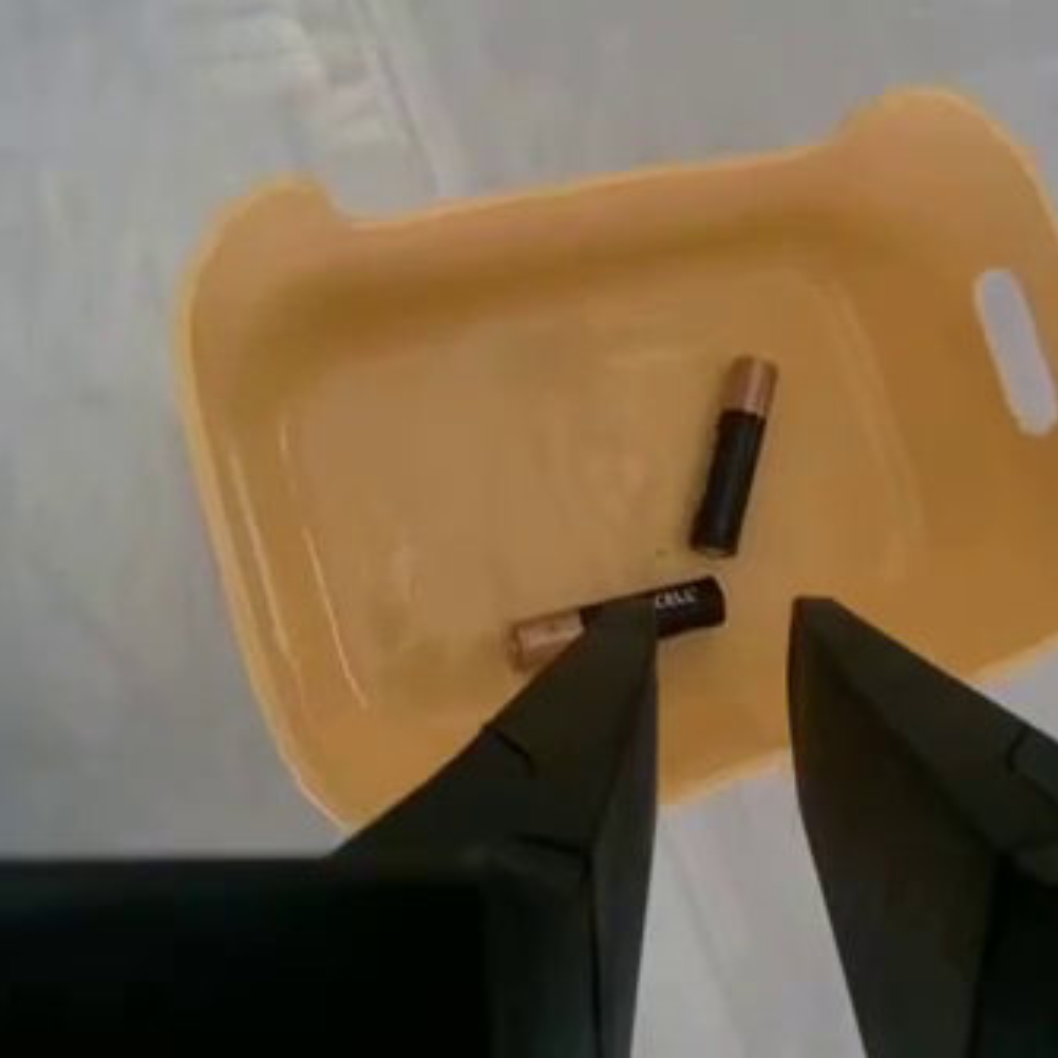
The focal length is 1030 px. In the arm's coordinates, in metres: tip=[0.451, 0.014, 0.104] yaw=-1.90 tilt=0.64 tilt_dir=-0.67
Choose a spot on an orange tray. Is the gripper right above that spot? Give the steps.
Orange tray: at (318, 331)
Where the gripper would land: (554, 697)
Offset right in the picture ≈ -0.049 m
Offset up in the picture ≈ 0.064 m
Picture right, in the arm's axes = (cos(yaw), sin(yaw)) = (cos(-1.90), sin(-1.90)) = (-0.323, -0.946)
Picture up, in the arm's axes = (-sin(yaw), cos(yaw)) = (0.946, -0.323)
Move = offset right × picture right + offset up × picture up = -0.049 × (-0.323, -0.946) + 0.064 × (0.946, -0.323) = (0.076, 0.026) m
Goal = tip + move = (0.451, 0.014) + (0.076, 0.026) = (0.527, 0.040) m
Distance to move = √(0.076² + 0.026²) = 0.080 m
Lined up (within 0.02 m)? 0.080 ≥ 0.02, so no
